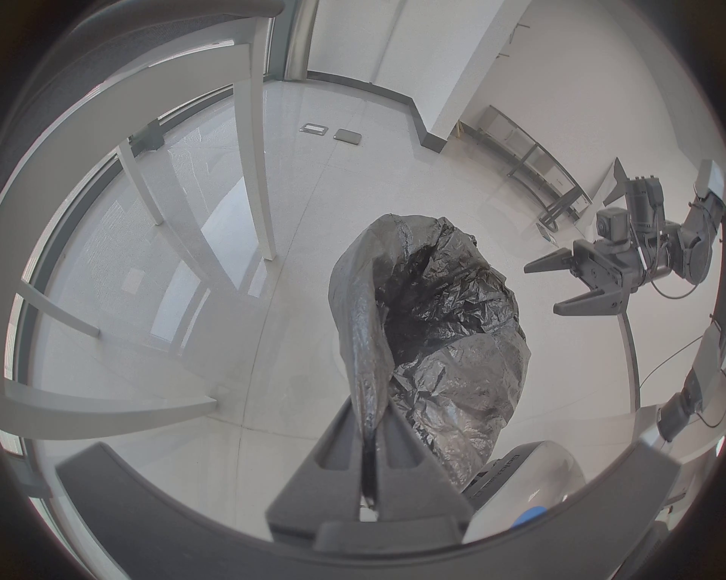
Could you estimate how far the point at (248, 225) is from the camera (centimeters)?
43.9
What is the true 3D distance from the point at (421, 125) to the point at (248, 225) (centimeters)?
132.5
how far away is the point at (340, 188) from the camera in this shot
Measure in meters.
0.594
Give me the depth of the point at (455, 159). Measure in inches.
41.6
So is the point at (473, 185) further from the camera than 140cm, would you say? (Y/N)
N
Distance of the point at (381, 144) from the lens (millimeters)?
834
